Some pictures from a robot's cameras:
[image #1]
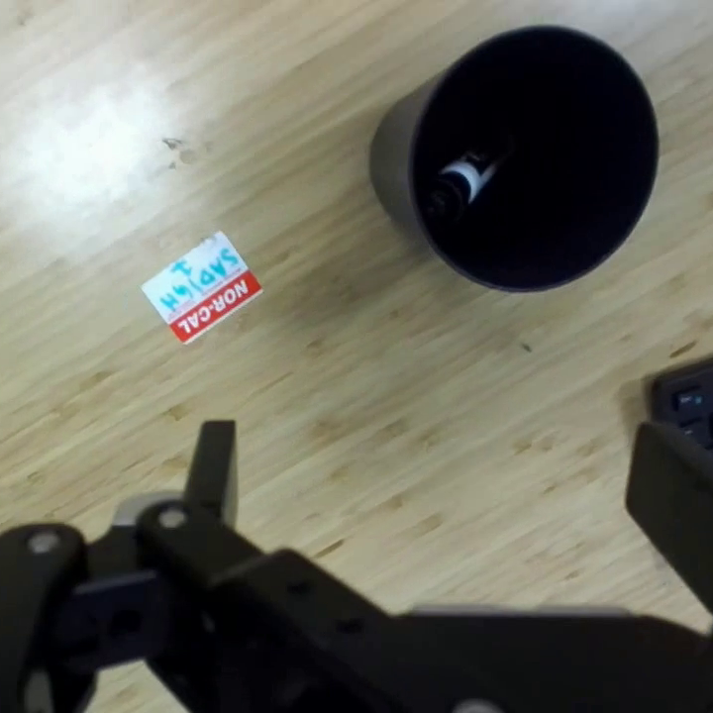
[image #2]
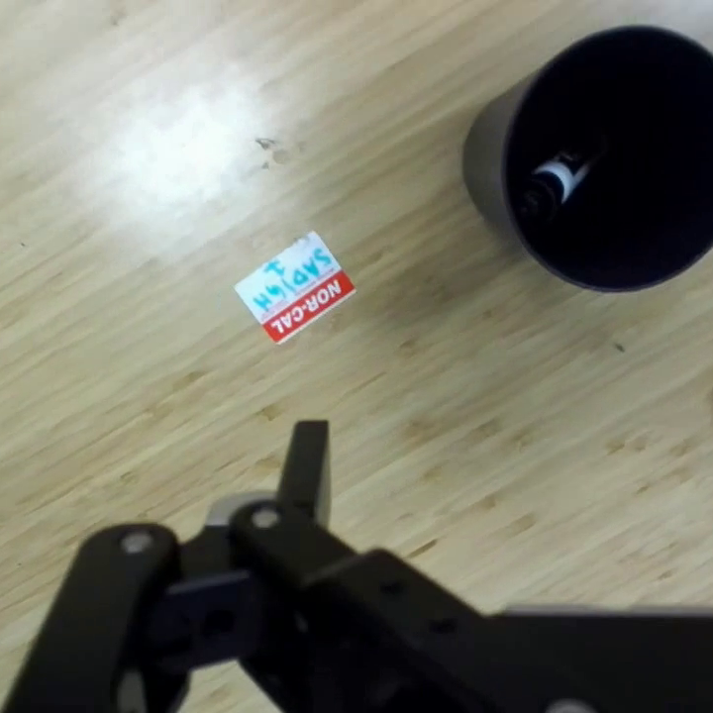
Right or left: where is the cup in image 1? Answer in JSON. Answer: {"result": "right"}
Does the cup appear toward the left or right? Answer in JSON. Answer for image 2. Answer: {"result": "right"}
